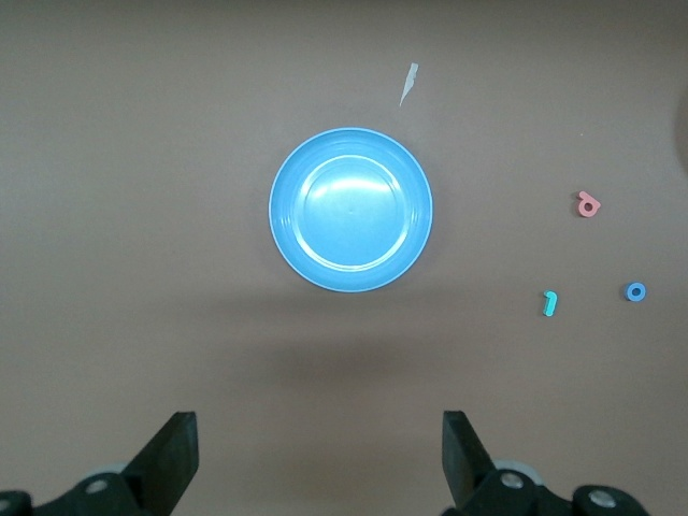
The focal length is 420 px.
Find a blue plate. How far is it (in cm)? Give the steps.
Pixel: (349, 196)
Edge pixels: (350, 128), (350, 291)
Apparent size = 291 - 128 = 163 px
Real size ≈ 19.8 cm
Distance from the camera = focal length * real size / apparent size = 420 * 19.8 / 163 = 51.0 cm
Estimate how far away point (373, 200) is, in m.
0.52
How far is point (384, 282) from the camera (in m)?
0.52
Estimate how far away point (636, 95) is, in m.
0.52
